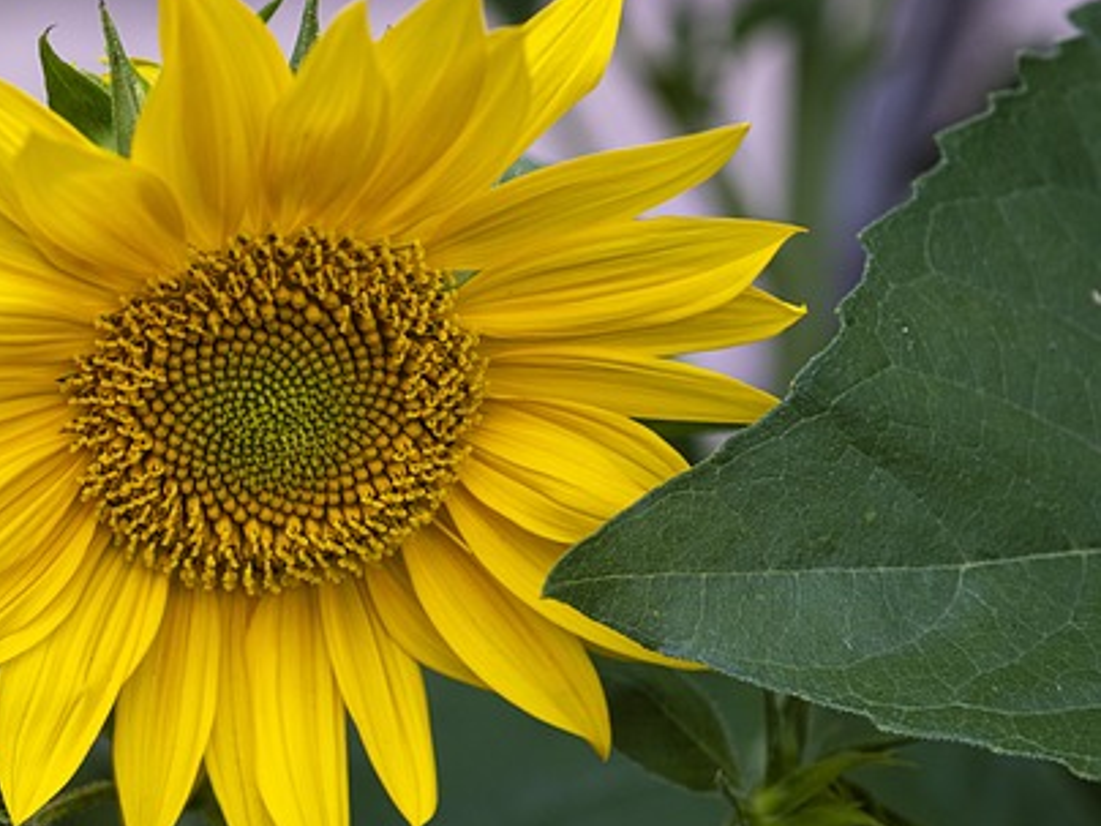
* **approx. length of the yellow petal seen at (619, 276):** 5cm.
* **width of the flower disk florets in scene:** 6cm.
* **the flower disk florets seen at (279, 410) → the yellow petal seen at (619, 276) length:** 6cm.
